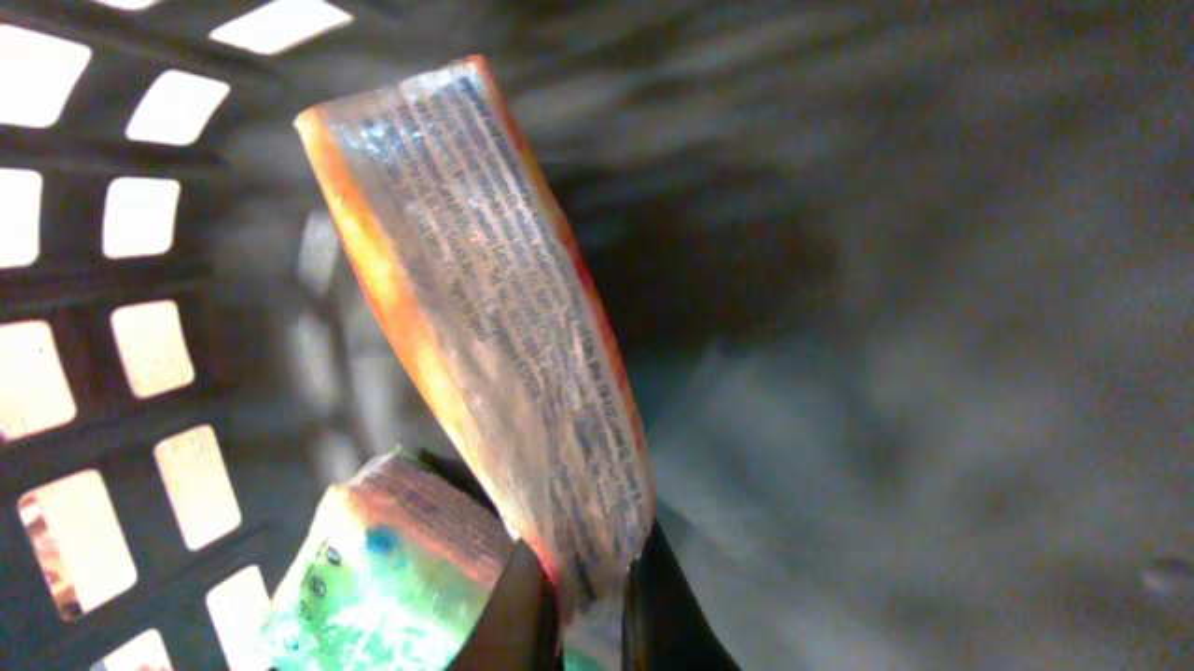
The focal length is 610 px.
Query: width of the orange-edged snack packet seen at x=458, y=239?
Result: I'd estimate 26 millimetres.
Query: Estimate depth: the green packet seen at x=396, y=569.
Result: Looks like 116 millimetres.
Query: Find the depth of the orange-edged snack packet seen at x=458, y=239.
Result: Roughly 77 millimetres.
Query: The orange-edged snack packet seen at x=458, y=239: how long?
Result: Roughly 72 millimetres.
